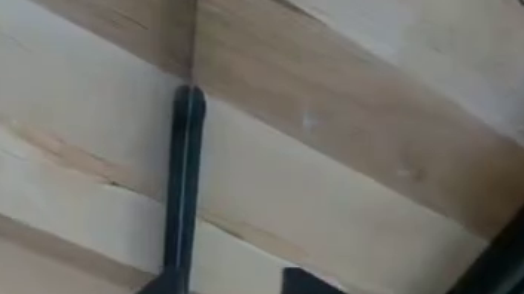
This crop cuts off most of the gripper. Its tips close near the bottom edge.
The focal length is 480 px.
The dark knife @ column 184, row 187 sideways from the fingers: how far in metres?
left by 0.015 m

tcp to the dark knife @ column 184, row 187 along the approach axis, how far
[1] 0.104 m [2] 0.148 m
1

